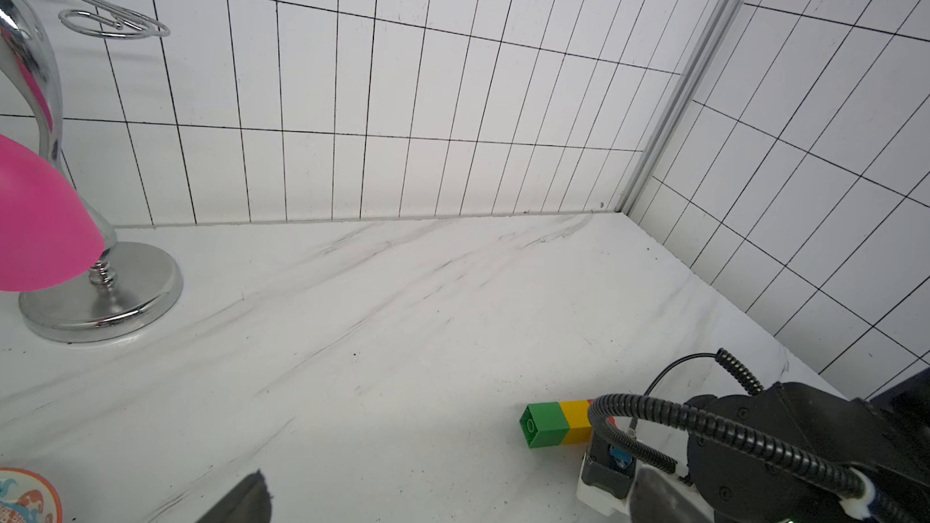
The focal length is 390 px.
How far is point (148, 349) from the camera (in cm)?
40.8
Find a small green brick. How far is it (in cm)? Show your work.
Location: (543, 420)
Edge pixels: (521, 427), (567, 421)
Size in pixels = sqrt((567 - 521)^2 + (427 - 421)^2) = 46 px
Physical size: about 4.8 cm
Depth = focal length * physical size / size in pixels = 390 * 4.8 / 46 = 40.7 cm
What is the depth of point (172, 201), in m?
0.554
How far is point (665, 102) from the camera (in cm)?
78.9
